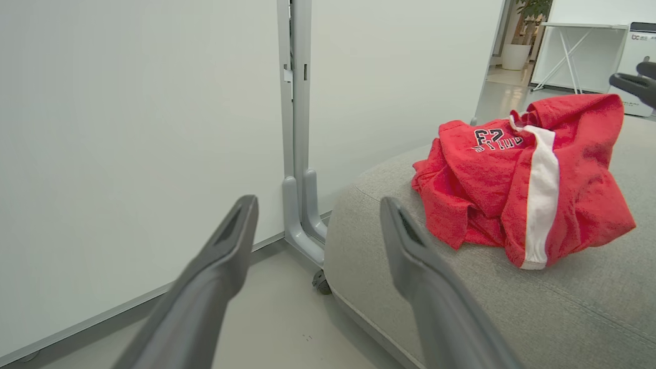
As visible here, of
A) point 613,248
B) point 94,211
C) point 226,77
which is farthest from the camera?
point 226,77

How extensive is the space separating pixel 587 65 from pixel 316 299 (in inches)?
158.03

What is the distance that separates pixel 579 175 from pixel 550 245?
7.9 cm

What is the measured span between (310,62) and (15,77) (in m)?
0.518

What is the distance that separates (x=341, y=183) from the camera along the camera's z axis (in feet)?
3.025

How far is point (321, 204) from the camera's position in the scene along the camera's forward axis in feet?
2.925

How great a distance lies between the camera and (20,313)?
0.460 metres

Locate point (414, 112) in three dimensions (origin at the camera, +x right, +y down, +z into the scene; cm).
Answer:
(28.8, -24.2, 104.7)

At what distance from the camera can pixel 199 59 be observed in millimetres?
531

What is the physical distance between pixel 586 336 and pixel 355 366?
1.269ft

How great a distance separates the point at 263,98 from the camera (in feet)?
2.123

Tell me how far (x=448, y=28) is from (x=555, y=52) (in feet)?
11.222

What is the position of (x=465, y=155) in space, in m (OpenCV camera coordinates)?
(0.173, -0.037, 0.398)

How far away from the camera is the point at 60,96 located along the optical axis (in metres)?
0.413

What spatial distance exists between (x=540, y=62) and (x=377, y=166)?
409.9 centimetres

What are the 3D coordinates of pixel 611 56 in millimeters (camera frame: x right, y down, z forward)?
(2790, -1260, 3051)

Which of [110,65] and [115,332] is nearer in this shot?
[110,65]

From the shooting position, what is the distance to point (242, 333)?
2.028 feet

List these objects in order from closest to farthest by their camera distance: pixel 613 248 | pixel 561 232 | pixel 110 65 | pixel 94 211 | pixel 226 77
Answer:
pixel 561 232
pixel 613 248
pixel 110 65
pixel 94 211
pixel 226 77

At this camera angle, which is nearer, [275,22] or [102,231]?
[102,231]

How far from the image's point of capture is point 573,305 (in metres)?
0.324

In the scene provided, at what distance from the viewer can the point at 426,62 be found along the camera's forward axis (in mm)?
995

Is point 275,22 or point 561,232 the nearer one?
point 561,232
